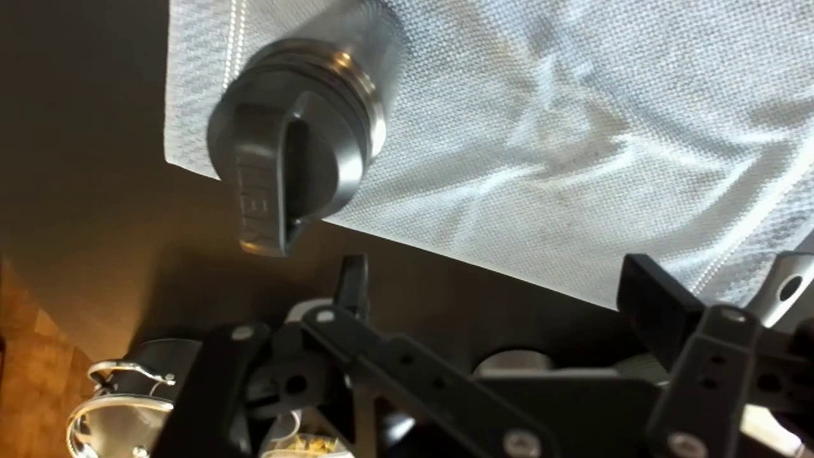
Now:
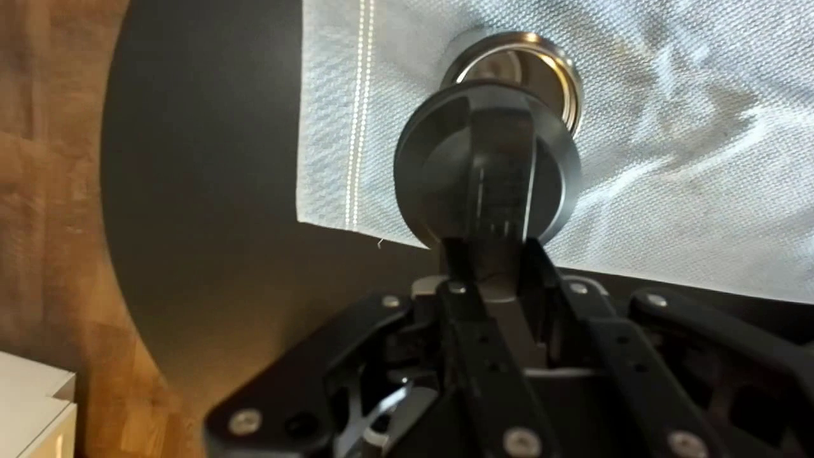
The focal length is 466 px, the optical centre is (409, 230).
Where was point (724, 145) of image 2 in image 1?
[592, 165]
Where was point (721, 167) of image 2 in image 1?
[589, 184]
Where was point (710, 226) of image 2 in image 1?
[571, 237]
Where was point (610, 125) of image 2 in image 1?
[487, 124]
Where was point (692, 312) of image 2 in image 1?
on the gripper
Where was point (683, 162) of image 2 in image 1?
[553, 174]
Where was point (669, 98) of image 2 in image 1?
[547, 108]
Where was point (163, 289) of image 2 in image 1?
[23, 204]
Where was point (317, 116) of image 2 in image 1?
[186, 56]
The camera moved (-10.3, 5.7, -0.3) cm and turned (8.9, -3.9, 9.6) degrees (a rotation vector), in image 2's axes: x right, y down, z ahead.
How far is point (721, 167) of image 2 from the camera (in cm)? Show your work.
Same point in image 1: (589, 184)
Lens distortion: small
With the camera's turn undone = (589, 184) rotated by (-8.9, 3.9, -9.6) degrees = (620, 223)
Shift in x = 620 − 721 = -101 px
Pixels from centre = 620 − 409 = 211 px
Depth = (focal length × move right − pixels from centre × move ahead) ÷ shift = (466 × (-10.3) − 211 × (-0.3)) ÷ (-101) = (-4799.8 − (-63.3)) ÷ (-101) = -4736.5 ÷ (-101) = 46.9 cm
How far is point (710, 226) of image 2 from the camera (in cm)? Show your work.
Same point in image 1: (571, 237)
Lens distortion: small
With the camera's turn undone = (571, 237) rotated by (-8.9, 3.9, -9.6) degrees = (614, 280)
Shift in x = 614 − 710 = -96 px
Pixels from centre = 614 − 409 = 205 px
Depth = (focal length × move right − pixels from centre × move ahead) ÷ shift = (466 × (-10.3) − 205 × (-0.3)) ÷ (-96) = (-4799.8 − (-61.5)) ÷ (-96) = -4738.3 ÷ (-96) = 49.4 cm
